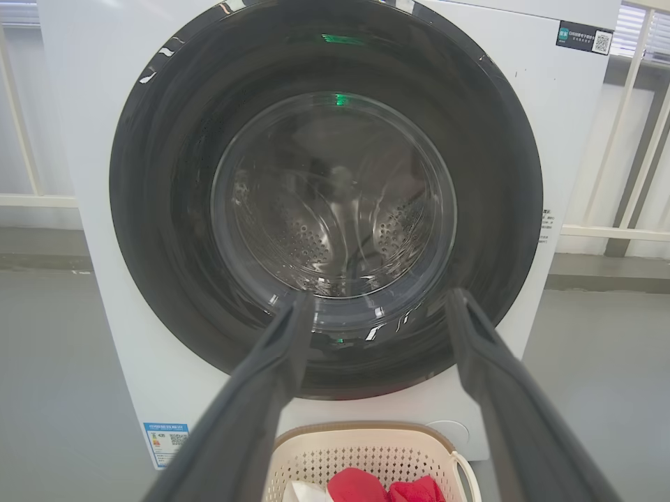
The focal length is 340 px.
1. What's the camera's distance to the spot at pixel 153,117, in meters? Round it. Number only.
0.35
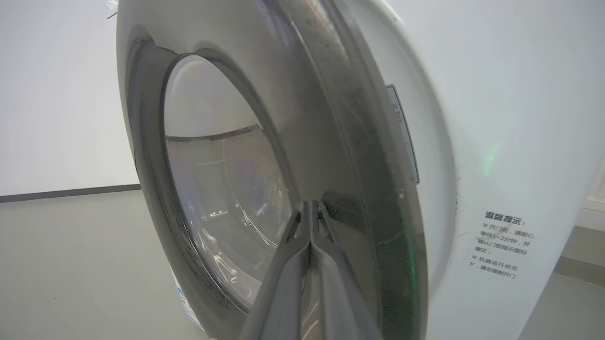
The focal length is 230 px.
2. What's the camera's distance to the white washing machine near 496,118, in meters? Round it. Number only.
0.13
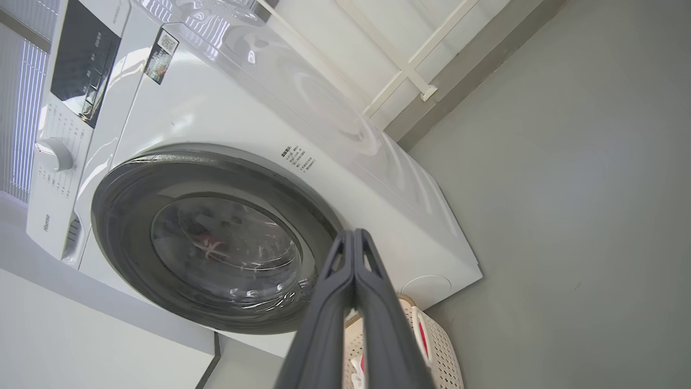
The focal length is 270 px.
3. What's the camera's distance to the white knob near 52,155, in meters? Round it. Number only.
0.37
